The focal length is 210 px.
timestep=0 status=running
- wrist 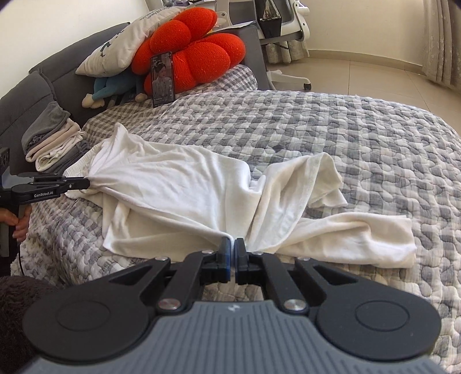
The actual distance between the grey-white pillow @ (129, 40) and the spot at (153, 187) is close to 60.1 cm.
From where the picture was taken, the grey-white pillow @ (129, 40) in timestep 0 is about 51.9 cm away.
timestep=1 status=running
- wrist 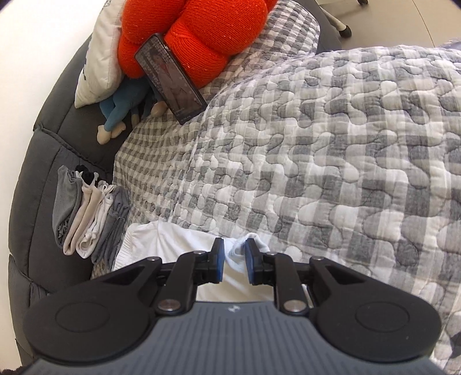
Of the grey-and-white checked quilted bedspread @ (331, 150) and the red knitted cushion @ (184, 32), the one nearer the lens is the grey-and-white checked quilted bedspread.
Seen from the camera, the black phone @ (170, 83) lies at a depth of 31.2 cm.
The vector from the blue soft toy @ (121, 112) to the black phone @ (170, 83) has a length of 31.4 cm.
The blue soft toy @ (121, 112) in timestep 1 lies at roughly 53.1 cm from the camera.
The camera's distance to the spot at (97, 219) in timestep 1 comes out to 42.6 cm.
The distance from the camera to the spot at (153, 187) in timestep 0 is 27.1 cm.
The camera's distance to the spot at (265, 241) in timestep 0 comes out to 15.6 cm.
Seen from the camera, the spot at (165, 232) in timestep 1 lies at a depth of 25.4 cm.
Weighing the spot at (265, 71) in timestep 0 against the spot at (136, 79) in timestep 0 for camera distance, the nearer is the spot at (136, 79) in timestep 0.
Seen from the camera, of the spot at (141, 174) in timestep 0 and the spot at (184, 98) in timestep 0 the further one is the spot at (184, 98) in timestep 0.
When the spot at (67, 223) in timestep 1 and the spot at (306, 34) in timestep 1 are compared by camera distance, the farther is the spot at (67, 223) in timestep 1.
